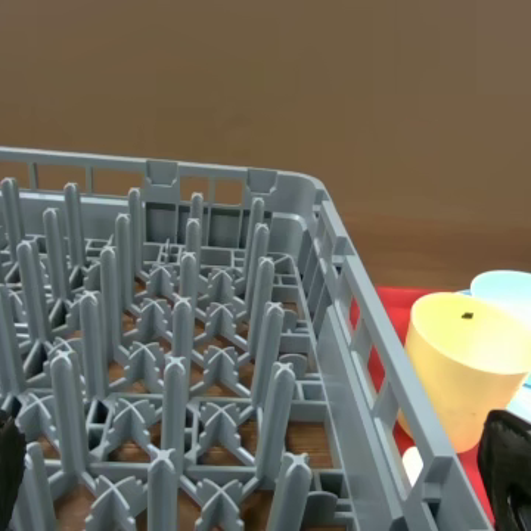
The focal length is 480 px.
<question>If this photo were mirrored horizontally, on which side of the yellow cup would the gripper appear, left or right? Return JSON.</question>
<answer>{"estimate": "right"}</answer>
<question>After the wrist spins the camera 360 degrees about its viewing axis, where does the yellow cup appear, left or right? Return JSON.</question>
<answer>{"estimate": "right"}</answer>
